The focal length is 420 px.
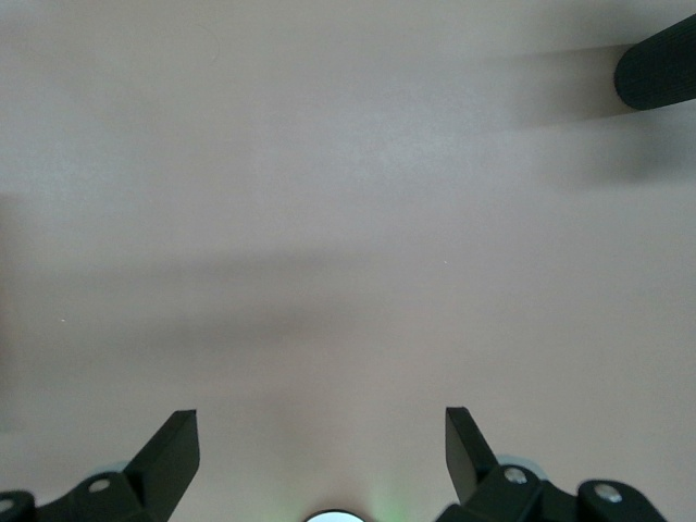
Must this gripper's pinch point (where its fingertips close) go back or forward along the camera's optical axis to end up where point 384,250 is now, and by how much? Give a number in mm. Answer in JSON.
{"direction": "forward", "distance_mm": 484}

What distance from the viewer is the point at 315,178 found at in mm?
628

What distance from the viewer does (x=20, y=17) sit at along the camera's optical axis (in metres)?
0.59

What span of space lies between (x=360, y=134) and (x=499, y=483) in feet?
1.87

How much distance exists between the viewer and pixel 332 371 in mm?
684

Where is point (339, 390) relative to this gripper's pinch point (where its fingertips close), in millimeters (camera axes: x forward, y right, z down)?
(526, -7, 151)

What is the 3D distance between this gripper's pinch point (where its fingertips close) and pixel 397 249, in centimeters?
49.8

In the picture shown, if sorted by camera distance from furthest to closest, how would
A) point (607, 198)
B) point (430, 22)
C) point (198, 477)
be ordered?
point (198, 477), point (607, 198), point (430, 22)

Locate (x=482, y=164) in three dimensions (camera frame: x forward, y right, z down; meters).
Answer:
(0.625, 0.196, -0.146)

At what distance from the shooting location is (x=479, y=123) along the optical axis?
61.4 centimetres

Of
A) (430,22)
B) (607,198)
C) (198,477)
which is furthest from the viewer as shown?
(198,477)

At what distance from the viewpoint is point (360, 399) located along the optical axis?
693 mm

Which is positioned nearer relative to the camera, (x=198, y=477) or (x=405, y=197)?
(x=405, y=197)

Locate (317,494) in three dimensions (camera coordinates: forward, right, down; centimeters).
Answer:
(72.6, -5.9, 40.2)

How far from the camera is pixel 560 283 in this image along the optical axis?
2.158ft

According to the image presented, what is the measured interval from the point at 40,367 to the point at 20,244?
203 mm

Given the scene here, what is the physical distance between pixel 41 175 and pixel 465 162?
2.086ft

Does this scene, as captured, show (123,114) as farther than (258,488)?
No

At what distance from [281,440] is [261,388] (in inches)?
3.92

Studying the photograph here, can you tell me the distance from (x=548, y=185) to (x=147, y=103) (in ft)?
1.99

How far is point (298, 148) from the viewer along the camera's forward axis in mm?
620

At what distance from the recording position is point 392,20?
1.930 feet

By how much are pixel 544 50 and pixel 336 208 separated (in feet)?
1.22

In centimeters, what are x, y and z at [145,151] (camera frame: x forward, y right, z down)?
(62.1, -30.5, -16.5)

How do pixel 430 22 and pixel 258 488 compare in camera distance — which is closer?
pixel 430 22

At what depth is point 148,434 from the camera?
70.5 cm

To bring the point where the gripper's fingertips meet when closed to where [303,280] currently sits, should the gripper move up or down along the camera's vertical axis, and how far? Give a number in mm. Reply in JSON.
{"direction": "up", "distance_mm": 33}
